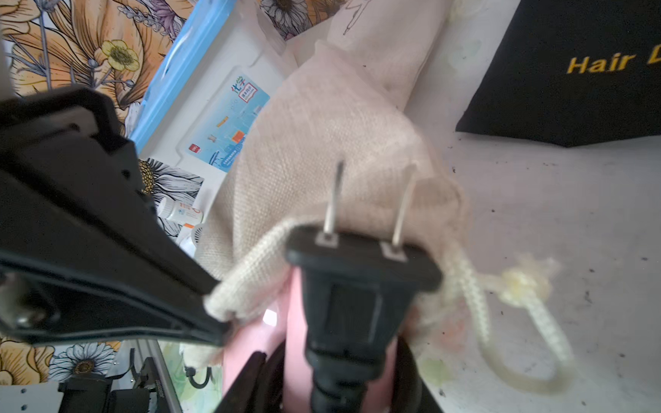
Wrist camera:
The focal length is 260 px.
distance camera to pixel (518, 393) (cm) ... 16.1
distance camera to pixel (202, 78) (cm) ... 38.3
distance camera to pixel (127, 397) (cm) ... 37.7
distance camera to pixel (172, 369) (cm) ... 42.6
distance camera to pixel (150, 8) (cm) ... 58.0
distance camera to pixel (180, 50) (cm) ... 41.6
